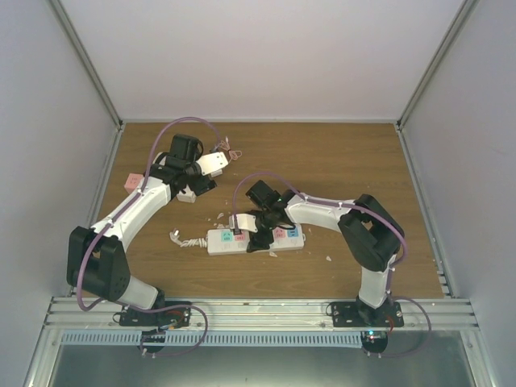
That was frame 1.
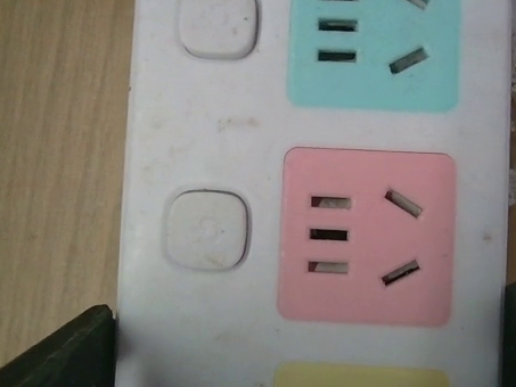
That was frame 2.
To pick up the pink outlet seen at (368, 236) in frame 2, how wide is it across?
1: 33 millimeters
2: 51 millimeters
1

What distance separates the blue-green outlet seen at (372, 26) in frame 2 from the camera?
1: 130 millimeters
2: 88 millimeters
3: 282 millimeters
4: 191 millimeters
2

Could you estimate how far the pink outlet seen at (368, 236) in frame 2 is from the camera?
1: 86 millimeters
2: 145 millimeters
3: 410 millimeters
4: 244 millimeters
1

